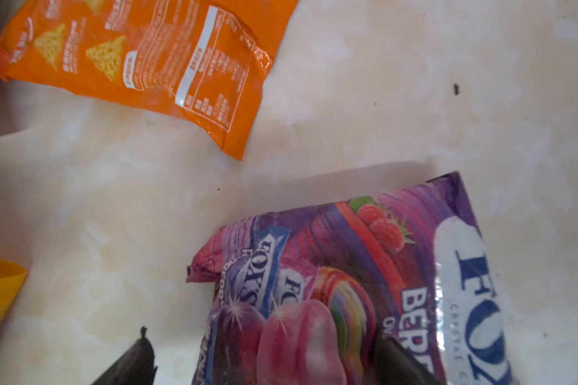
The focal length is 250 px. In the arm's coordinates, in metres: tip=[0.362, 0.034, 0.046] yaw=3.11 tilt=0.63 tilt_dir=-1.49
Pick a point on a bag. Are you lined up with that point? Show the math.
Bag: pixel (329, 276)
Where the gripper would land if lowered vertically: (259, 349)
Error right in the image ≈ 0.026 m
Error up in the image ≈ 0.025 m
Image right, in the arm's axes = (cos(yaw), sin(yaw)) = (cos(3.11), sin(3.11)) = (-1.000, 0.032)
Image up, in the arm's axes = (-sin(yaw), cos(yaw)) = (-0.032, -1.000)
Move = error right × image right + error up × image up = 0.026 × (-1.000, 0.032) + 0.025 × (-0.032, -1.000) = (-0.027, -0.024) m
Goal = tip + move = (0.362, 0.034) + (-0.027, -0.024) = (0.335, 0.010) m
Distance to move = √((-0.027)² + (-0.024)²) = 0.036 m
Lined up (within 0.02 m)? 0.036 ≥ 0.02, so no
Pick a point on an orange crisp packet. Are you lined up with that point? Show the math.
Orange crisp packet: pixel (173, 52)
Where the gripper would land if lowered vertically: (259, 349)
Error right in the image ≈ -0.039 m
Error up in the image ≈ 0.116 m
Image right, in the arm's axes = (cos(yaw), sin(yaw)) = (cos(3.11), sin(3.11)) = (-1.000, 0.032)
Image up, in the arm's axes = (-sin(yaw), cos(yaw)) = (-0.032, -1.000)
Move = error right × image right + error up × image up = -0.039 × (-1.000, 0.032) + 0.116 × (-0.032, -1.000) = (0.035, -0.117) m
Goal = tip + move = (0.362, 0.034) + (0.035, -0.117) = (0.397, -0.083) m
Distance to move = √(0.035² + (-0.117)²) = 0.122 m
Lined up (within 0.02 m)? 0.122 ≥ 0.02, so no
